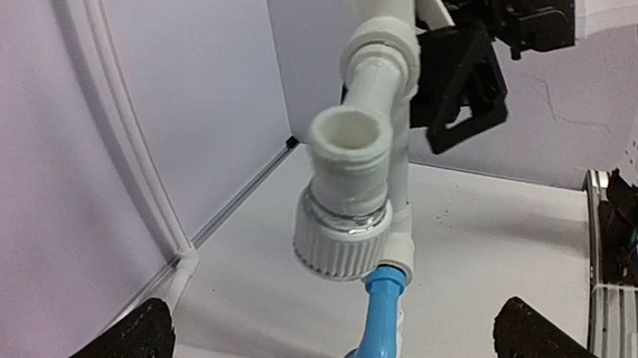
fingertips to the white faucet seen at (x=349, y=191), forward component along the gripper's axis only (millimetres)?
The white faucet seen at (x=349, y=191) is 39 mm ahead.
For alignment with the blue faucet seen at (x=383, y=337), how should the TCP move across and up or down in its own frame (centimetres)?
To center the blue faucet seen at (x=383, y=337) on the tool axis, the gripper moves 2.5 cm to the right and 10.4 cm down.
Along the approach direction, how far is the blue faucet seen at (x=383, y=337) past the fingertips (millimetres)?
About 62 mm along the axis.
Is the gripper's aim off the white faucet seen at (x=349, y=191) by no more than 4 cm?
Yes
